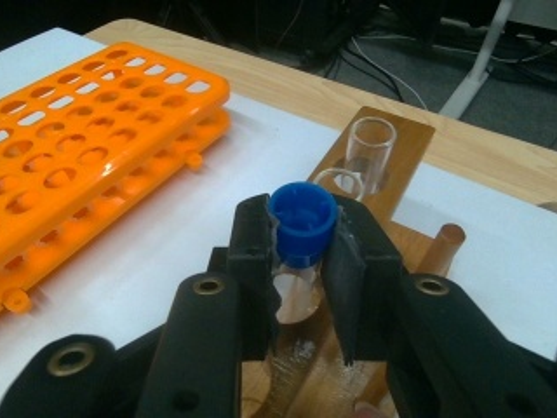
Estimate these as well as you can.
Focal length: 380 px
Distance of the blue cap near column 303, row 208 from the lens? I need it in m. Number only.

0.086

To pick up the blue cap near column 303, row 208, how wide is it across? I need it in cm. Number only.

1.2

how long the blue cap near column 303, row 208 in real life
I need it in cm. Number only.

1.9

